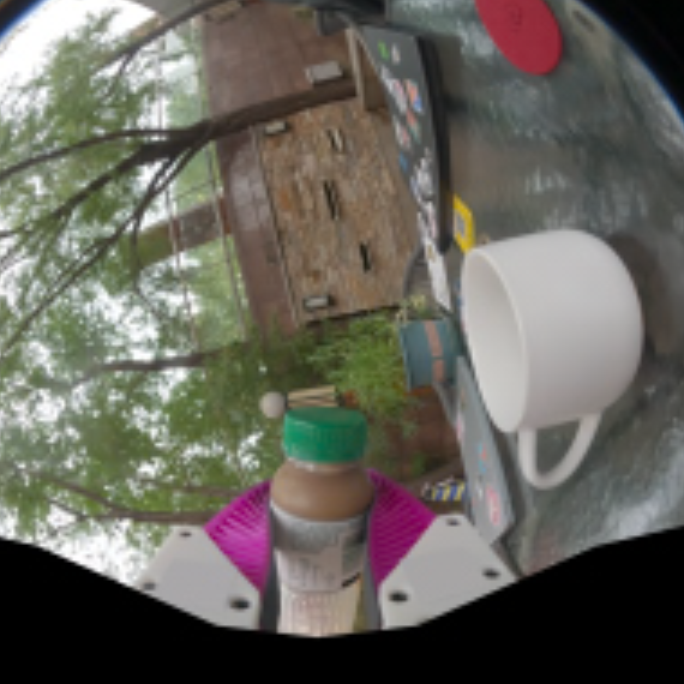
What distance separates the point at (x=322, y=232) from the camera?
3.54 metres
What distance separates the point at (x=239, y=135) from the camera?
3.51 metres
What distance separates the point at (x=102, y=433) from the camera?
3.05 metres
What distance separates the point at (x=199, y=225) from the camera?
3.66 metres
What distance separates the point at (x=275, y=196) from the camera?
3.56 metres
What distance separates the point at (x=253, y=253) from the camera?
3.66 metres
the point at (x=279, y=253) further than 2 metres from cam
yes
